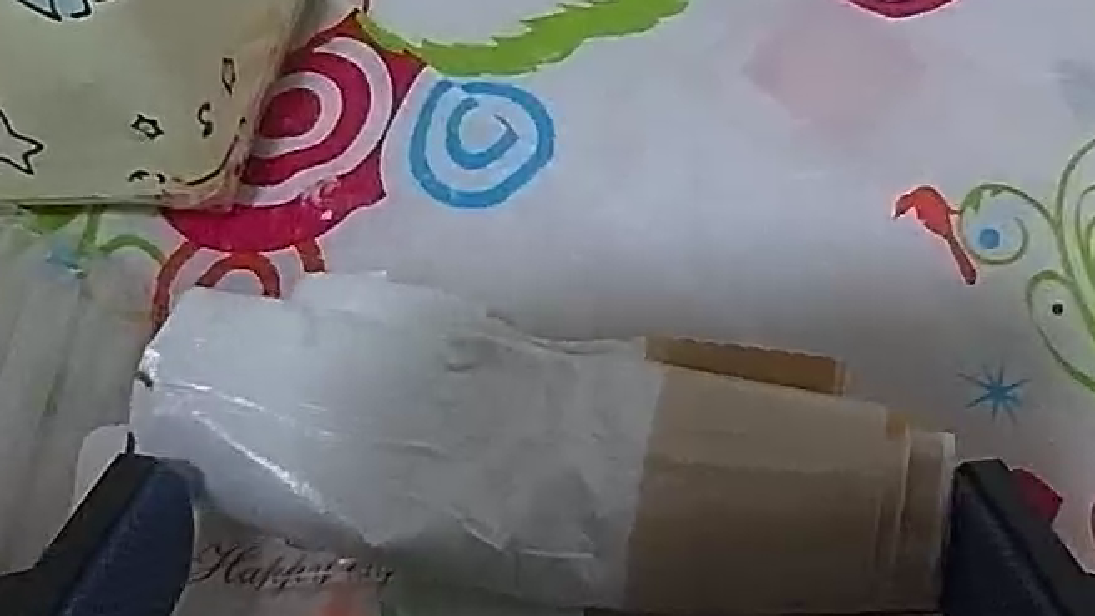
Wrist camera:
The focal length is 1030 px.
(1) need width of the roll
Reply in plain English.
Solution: That'd be about 0.031 meters.
